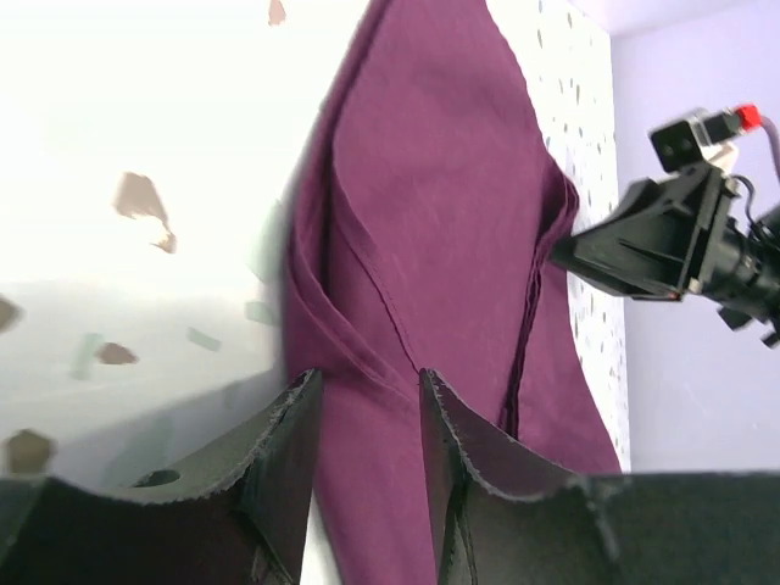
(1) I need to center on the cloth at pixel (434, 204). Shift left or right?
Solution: Right, as far as I can tell.
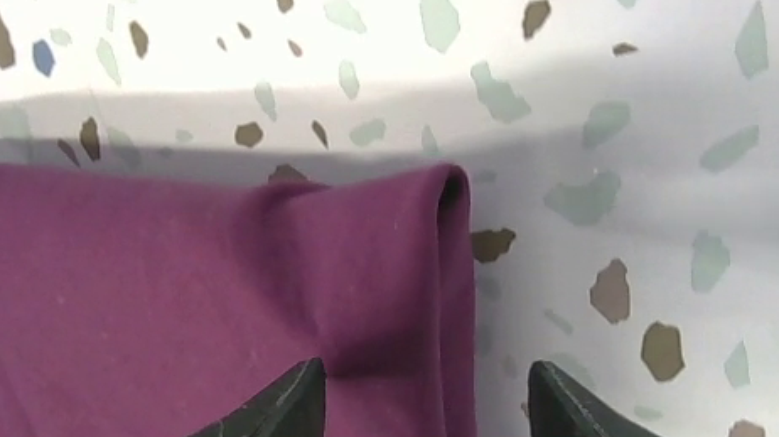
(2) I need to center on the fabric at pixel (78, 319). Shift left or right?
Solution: Left, as far as I can tell.
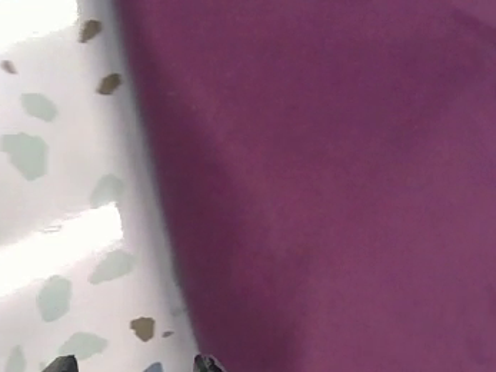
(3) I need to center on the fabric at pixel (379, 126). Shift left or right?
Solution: Right, as far as I can tell.
